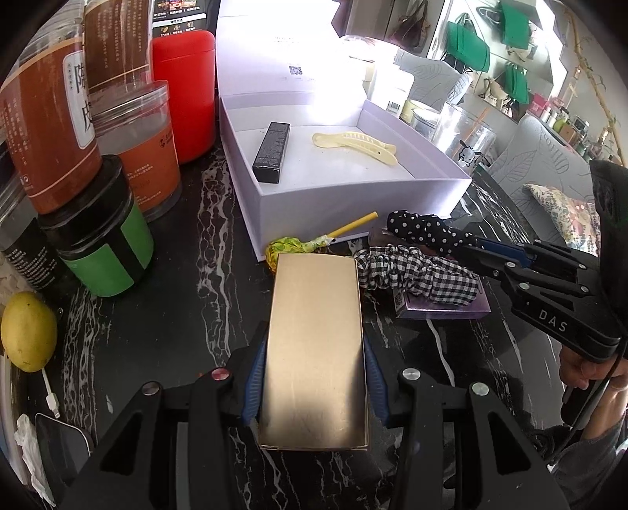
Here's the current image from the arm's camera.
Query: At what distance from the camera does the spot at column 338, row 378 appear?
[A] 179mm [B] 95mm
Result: [B] 95mm
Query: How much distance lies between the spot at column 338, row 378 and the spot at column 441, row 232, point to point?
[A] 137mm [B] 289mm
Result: [A] 137mm
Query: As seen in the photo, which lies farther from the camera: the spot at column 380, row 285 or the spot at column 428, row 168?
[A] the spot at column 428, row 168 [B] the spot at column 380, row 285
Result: [A] the spot at column 428, row 168
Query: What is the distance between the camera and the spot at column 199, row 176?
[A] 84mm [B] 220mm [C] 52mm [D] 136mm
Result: [B] 220mm
